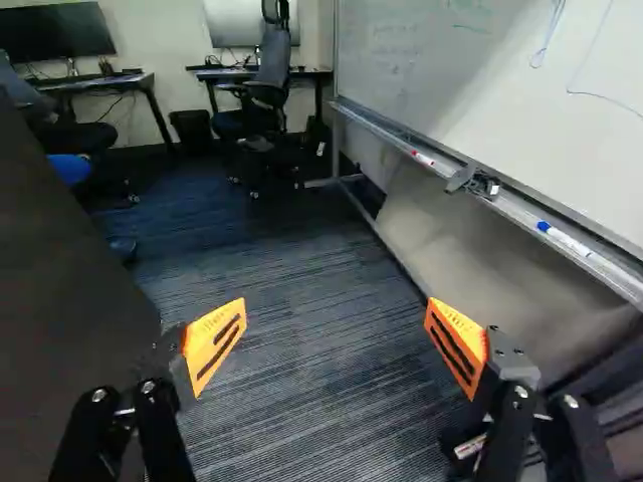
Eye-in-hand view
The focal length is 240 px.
Looking at point [558, 178] and the large whiteboard @ [483, 80], the camera sits closer to point [558, 178].
The open dark-brown door @ [61, 290] lies at roughly 57cm from the camera.
Going straight from the open dark-brown door @ [61, 290] to the large whiteboard @ [483, 80] covers 122cm.
The direct distance between point [447, 271] and point [205, 90] works out to 285cm.
The range from the camera to point [356, 298] is 122cm.
